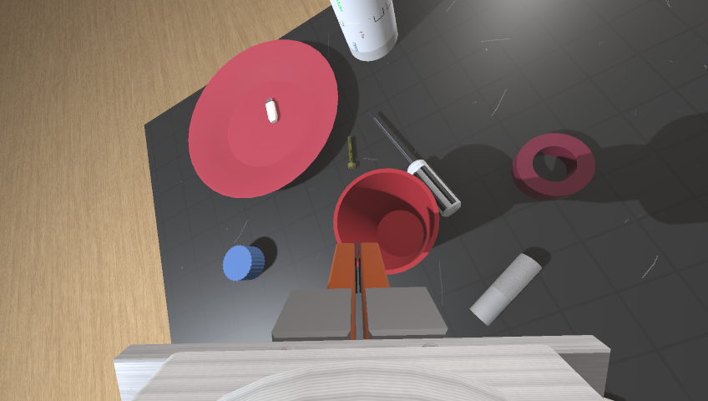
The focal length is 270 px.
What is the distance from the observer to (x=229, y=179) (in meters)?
0.33

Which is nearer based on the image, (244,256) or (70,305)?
(244,256)

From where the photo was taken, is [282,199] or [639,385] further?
[282,199]

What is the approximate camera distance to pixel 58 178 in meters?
1.91

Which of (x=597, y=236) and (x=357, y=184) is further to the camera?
(x=597, y=236)

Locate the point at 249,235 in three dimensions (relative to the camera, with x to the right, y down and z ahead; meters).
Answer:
(-0.127, 0.042, 0.323)

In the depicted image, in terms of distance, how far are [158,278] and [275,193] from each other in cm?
151.9

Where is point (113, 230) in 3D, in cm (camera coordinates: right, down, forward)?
(-146.5, 18.0, 161.7)

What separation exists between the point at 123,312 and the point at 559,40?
2.03 m

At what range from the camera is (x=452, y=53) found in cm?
29.8

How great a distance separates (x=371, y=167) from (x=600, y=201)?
0.677 ft

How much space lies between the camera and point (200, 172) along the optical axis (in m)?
0.34

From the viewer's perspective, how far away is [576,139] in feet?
0.74

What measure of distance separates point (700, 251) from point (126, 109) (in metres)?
2.58

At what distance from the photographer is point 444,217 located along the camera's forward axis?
0.26 metres

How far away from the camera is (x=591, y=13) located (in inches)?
10.36

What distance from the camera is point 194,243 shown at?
0.34m
